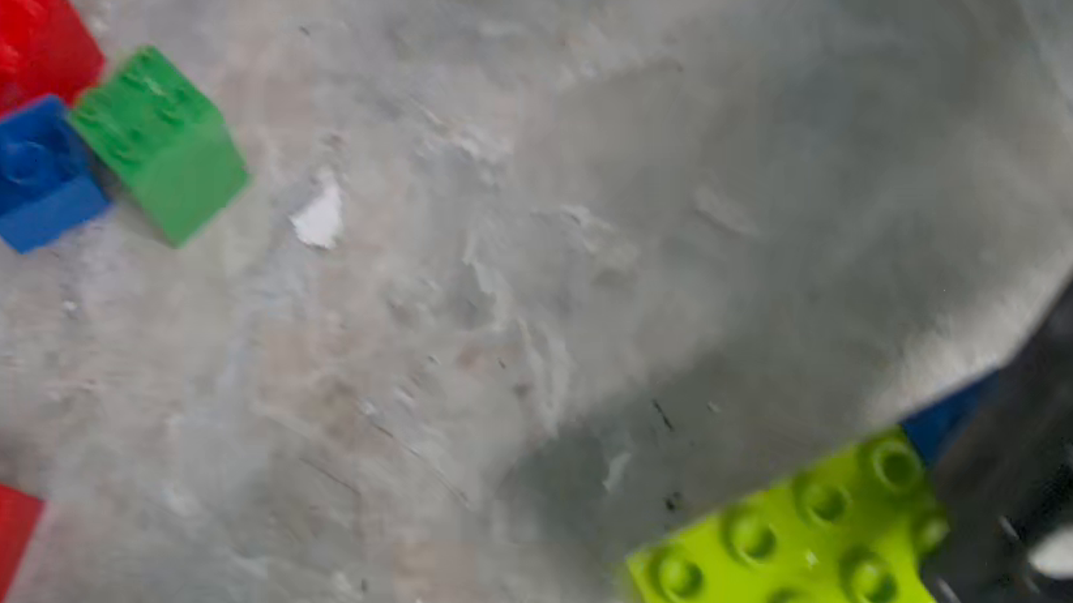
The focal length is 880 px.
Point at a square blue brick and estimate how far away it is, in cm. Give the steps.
Pixel: (38, 185)
Edges: (4, 116), (60, 233)
Size in pixels = sqrt((60 - 4)^2 + (233 - 116)^2) = 130 px
True size ≈ 3.9 cm
Distance = focal length * true size / size in pixels = 880 * 3.9 / 130 = 26.4 cm
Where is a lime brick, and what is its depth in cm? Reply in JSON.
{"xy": [787, 577], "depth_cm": 16.9}
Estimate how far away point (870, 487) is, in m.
0.172
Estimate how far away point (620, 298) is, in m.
0.256
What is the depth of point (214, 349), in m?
0.261
